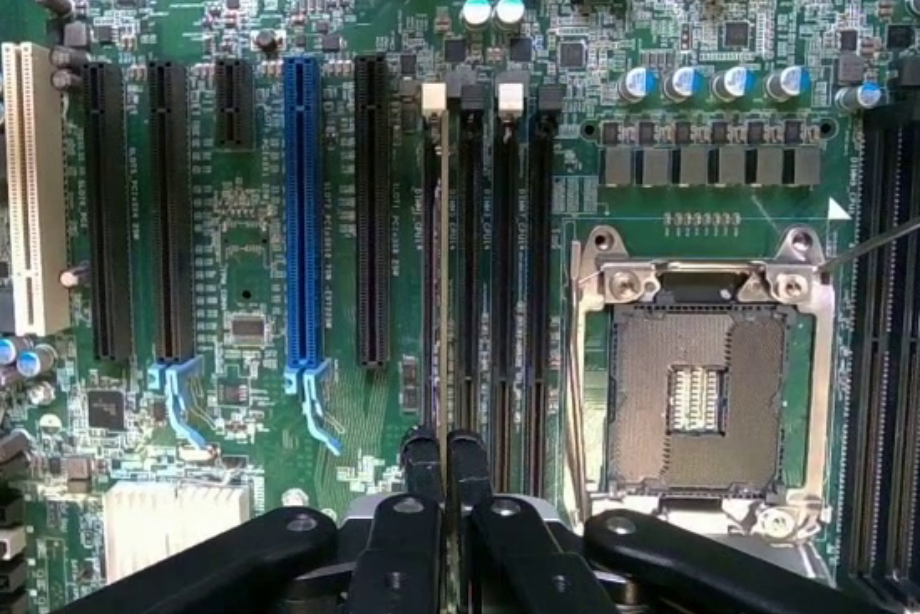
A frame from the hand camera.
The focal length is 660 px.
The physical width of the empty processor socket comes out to 5.0 cm.
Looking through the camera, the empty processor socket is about 19.4 cm away.
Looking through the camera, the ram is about 19.7 cm away.
